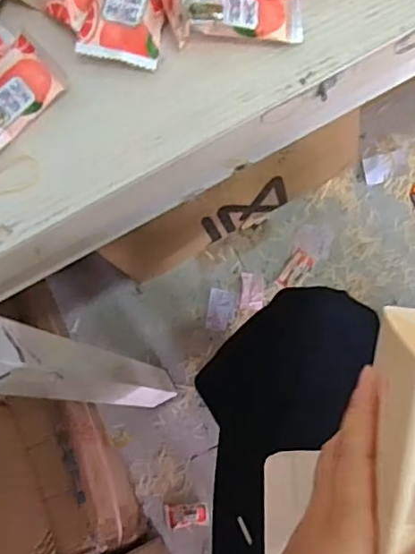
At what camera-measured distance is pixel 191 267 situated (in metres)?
1.042

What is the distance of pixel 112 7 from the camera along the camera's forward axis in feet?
1.026

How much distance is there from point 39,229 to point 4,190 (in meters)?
0.029

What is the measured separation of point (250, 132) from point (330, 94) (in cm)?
4.2

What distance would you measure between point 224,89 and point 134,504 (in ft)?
2.547

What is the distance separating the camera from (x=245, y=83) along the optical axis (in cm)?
30.5

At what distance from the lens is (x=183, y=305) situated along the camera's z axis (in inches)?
40.42

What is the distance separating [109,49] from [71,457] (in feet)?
1.849

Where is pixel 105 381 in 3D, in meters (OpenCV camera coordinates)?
(-0.121, 0.127, 0.707)

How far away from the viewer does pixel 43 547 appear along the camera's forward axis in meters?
0.677

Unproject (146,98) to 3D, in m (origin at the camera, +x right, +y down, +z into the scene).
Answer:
(-0.030, -0.086, 0.311)

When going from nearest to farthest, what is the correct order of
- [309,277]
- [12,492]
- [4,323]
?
[4,323]
[12,492]
[309,277]

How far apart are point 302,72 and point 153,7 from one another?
80 millimetres

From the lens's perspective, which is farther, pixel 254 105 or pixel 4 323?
pixel 4 323

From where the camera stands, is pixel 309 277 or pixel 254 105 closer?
pixel 254 105

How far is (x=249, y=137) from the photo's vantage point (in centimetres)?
31.4

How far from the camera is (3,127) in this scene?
31.5 cm

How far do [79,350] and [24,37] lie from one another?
0.379 metres

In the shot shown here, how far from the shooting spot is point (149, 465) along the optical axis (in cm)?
97.2

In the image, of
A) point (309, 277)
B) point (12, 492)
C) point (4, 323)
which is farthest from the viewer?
point (309, 277)

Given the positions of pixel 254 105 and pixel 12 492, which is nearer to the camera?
pixel 254 105

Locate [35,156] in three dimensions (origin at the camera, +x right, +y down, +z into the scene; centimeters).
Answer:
(-8.7, -5.9, 31.5)

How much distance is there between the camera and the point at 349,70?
0.301 m
